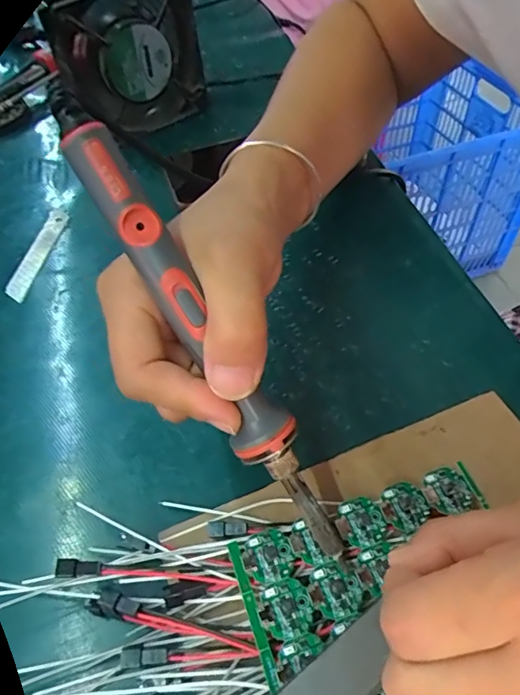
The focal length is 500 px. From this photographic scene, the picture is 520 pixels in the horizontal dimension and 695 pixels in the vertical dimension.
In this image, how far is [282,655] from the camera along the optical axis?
199mm

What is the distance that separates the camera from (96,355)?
323 millimetres

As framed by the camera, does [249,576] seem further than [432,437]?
No

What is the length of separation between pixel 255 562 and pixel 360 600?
0.154 feet

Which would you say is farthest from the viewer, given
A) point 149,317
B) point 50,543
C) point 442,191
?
point 442,191

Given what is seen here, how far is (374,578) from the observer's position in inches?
8.45

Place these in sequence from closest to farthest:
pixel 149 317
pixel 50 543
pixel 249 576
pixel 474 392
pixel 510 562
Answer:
pixel 510 562
pixel 149 317
pixel 249 576
pixel 50 543
pixel 474 392

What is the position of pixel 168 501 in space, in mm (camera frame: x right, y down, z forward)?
(-47, 79, 256)

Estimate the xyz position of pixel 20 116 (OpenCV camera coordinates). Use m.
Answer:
(-0.247, -0.238, 0.516)

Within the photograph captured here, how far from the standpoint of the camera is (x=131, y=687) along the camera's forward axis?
7.82 inches

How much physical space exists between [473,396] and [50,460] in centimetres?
24.1

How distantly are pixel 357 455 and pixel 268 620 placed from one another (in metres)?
0.09

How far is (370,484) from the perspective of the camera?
25.4 centimetres

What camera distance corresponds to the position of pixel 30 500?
0.27 metres

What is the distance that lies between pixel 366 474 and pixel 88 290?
23.2 centimetres

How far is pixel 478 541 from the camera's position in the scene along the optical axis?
0.544ft

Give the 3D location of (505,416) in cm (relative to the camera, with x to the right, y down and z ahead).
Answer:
(13.3, 3.7, 27.0)

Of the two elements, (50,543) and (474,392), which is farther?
(474,392)

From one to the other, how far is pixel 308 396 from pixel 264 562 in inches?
4.09

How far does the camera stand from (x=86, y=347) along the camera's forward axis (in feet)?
1.08

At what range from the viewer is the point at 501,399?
10.93 inches

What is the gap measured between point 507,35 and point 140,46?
0.28 metres

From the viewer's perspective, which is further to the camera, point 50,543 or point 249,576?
point 50,543
